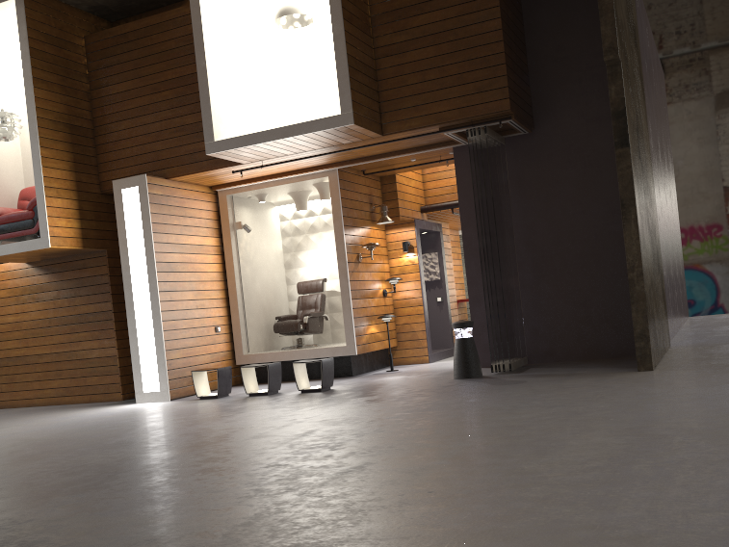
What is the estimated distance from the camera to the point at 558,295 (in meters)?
11.3

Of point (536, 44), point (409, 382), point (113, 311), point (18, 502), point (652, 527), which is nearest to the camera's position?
point (652, 527)

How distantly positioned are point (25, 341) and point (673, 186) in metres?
14.1

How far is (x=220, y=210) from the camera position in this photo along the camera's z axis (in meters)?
13.1

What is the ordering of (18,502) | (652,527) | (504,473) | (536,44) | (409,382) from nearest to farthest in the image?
(652,527) < (504,473) < (18,502) < (409,382) < (536,44)

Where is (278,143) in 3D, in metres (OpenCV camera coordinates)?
(-1.04, -1.58, 10.42)

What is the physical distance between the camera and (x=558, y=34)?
11.3 m

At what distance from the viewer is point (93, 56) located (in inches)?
488

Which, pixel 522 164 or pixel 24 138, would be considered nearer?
pixel 522 164

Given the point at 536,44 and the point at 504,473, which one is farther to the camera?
the point at 536,44

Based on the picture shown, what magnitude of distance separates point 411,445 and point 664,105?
52.2 feet

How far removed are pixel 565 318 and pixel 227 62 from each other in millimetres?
5492

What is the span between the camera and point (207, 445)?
6.61 m

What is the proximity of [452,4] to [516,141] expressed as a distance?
2066 mm

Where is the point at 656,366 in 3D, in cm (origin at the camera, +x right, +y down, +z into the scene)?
(316, 101, 936)

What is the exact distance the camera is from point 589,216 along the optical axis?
36.5ft

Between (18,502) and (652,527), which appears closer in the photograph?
(652,527)

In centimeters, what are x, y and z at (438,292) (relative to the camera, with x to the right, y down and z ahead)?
(128, 33, 1488)

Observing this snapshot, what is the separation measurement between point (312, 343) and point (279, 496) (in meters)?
9.93

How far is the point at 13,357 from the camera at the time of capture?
42.7ft

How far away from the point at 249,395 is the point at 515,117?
4.74m

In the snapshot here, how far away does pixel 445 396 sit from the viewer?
8477 mm

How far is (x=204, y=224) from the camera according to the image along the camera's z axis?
12680mm
